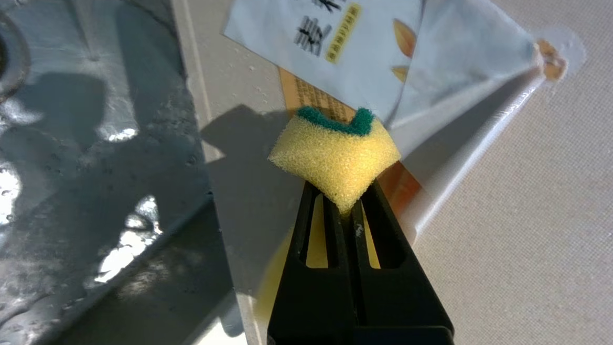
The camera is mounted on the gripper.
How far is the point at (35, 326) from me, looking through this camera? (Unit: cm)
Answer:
~32.8 cm
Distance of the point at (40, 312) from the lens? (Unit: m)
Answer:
~0.332 m
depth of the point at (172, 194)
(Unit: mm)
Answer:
~401 mm
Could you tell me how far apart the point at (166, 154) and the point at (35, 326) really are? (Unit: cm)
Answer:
~21.2 cm
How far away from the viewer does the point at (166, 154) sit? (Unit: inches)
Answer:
~15.9 in
